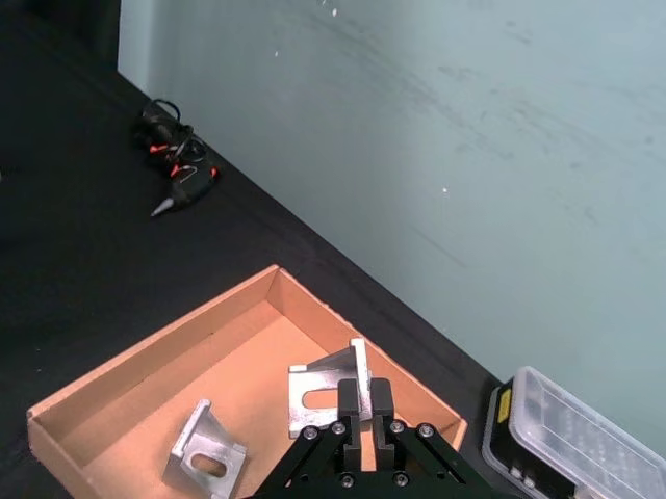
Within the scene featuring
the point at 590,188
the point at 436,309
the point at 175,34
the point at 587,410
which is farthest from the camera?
the point at 175,34

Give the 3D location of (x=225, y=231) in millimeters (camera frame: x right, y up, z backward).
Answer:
(-110, 20, -423)

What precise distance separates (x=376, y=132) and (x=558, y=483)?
55.8 cm

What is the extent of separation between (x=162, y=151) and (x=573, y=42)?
1.722 feet

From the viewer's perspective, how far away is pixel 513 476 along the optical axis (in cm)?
32.8

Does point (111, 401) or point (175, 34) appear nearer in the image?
point (111, 401)

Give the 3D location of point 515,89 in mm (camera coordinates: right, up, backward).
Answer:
(259, 227, -574)

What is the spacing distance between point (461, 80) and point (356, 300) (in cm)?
39.3

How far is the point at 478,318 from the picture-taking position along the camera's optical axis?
717 mm

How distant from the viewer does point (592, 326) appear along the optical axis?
2.034 ft

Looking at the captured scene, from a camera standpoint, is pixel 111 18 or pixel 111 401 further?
pixel 111 18

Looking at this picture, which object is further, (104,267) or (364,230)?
(364,230)

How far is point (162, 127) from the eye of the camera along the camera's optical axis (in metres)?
0.444

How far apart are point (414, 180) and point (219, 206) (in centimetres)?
36.9

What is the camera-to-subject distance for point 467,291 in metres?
0.711

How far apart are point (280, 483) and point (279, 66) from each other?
0.781 meters

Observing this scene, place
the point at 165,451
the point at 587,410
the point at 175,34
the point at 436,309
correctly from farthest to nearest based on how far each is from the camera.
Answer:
the point at 175,34, the point at 436,309, the point at 587,410, the point at 165,451

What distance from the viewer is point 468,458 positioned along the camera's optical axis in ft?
1.116

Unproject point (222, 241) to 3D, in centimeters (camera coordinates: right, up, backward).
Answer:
(-11.0, 0.9, -41.0)

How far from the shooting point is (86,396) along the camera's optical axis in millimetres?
224

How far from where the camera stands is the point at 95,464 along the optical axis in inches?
8.84

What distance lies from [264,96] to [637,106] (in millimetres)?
610

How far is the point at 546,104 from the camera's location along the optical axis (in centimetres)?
56.0
